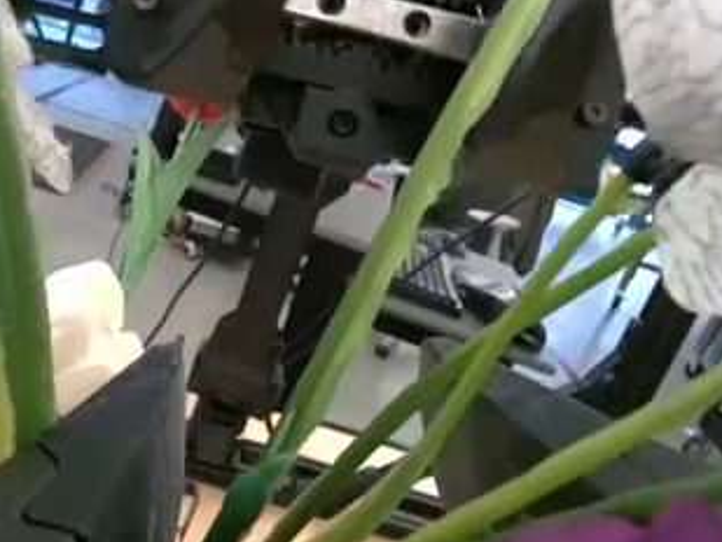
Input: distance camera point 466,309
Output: Approximately 53.6 inches.
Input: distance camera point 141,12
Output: Approximately 6.1 inches.
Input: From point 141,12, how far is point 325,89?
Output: Approximately 1.9 inches.
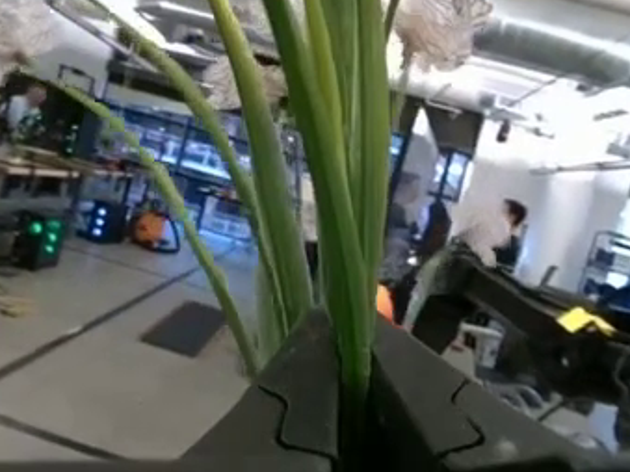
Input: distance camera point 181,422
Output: Approximately 118.3 inches.
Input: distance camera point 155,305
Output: Approximately 185.1 inches.
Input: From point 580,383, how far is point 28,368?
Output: Approximately 123.0 inches.
